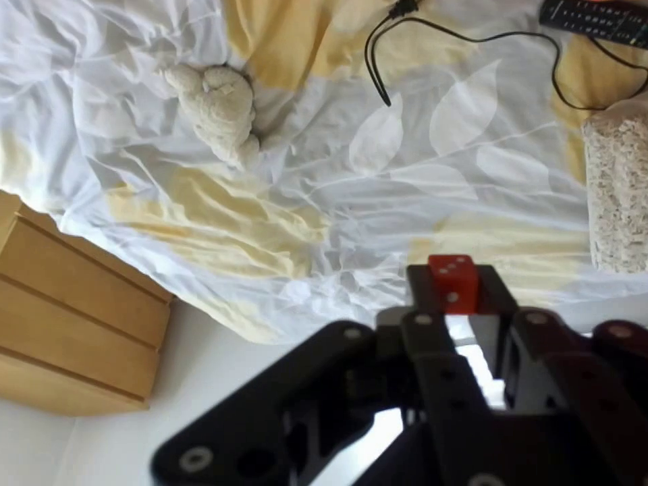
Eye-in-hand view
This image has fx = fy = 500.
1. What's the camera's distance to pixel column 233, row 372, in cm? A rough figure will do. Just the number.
207
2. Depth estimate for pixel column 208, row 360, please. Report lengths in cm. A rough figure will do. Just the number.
216
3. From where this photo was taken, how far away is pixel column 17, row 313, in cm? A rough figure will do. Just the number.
178
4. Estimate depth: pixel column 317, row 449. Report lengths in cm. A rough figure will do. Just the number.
11
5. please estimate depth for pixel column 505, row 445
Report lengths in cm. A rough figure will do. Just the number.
8
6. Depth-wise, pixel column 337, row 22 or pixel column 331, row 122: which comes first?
pixel column 337, row 22
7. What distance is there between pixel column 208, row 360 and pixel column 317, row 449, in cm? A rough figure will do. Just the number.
216
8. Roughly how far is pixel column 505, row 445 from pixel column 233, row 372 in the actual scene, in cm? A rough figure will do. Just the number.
210
